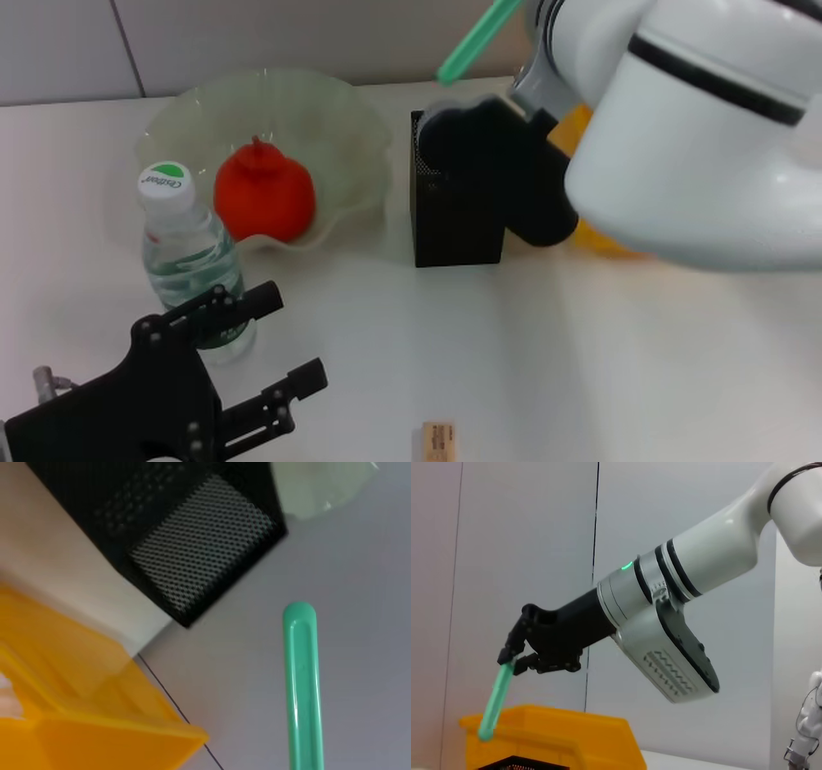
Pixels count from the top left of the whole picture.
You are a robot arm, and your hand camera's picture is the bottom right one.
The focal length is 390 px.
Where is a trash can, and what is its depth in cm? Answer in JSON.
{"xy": [552, 738], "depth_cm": 45.6}
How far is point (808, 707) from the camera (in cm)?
172.6
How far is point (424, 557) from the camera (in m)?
0.526
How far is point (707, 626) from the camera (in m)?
0.821
